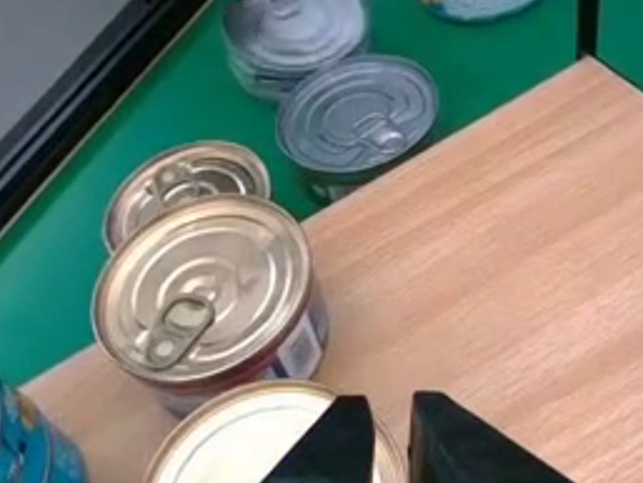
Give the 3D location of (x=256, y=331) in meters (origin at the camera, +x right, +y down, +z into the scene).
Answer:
(-0.022, 0.031, 0.276)

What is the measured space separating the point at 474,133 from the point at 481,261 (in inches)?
2.87

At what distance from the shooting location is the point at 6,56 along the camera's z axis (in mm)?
2083

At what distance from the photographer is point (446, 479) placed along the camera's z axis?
0.081m

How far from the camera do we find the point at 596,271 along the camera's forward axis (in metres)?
0.314

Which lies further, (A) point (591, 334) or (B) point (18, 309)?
(B) point (18, 309)

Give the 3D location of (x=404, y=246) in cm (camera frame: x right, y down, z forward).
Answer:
(3.5, 0.3, 34.5)

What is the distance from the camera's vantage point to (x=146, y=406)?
321 millimetres

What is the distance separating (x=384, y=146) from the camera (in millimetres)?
405

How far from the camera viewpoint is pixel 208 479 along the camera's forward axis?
0.248 meters

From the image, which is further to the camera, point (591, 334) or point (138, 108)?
point (138, 108)

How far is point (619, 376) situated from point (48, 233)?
0.327m

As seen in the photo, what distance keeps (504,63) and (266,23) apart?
0.140 meters

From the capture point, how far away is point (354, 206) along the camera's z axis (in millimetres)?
365

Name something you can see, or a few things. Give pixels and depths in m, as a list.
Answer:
- cream-lid tin (208, 469): 0.250 m

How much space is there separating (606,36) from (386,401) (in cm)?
27.3

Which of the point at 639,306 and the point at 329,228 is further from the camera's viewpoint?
the point at 329,228

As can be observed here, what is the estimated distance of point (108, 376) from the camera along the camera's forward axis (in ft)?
1.100
